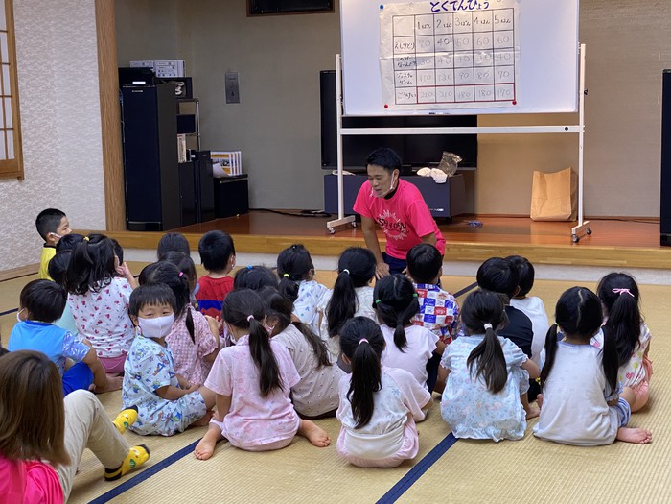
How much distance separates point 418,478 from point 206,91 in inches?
241

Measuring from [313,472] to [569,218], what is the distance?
15.3ft

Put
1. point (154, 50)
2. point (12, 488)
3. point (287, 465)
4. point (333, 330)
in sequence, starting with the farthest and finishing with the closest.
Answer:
point (154, 50), point (333, 330), point (287, 465), point (12, 488)

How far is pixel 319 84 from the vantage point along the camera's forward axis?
25.4ft

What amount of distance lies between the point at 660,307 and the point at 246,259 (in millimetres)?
2891

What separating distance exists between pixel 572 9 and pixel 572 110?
63cm

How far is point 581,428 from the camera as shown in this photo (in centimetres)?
286

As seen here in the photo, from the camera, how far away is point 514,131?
19.7ft

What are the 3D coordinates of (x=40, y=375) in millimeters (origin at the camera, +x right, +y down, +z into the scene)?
(-632, 265, 1924)

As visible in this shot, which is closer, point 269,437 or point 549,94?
point 269,437

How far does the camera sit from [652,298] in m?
4.99

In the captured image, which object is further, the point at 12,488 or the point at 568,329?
the point at 568,329

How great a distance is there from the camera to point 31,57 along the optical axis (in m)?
6.41

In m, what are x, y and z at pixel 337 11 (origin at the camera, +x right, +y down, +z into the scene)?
(0.02, -2.05, 7.65)

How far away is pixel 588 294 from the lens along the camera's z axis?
280 centimetres

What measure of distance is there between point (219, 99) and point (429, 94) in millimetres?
2756

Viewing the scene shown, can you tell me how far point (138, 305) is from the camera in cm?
304

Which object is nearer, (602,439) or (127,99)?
(602,439)

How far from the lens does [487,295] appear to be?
292cm

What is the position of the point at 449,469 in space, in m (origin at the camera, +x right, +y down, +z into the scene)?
(0.35, 0.67, 2.76)

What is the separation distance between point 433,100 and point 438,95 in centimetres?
5

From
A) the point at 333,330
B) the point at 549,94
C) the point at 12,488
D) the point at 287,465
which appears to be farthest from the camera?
the point at 549,94

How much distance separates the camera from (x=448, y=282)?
5.60 metres
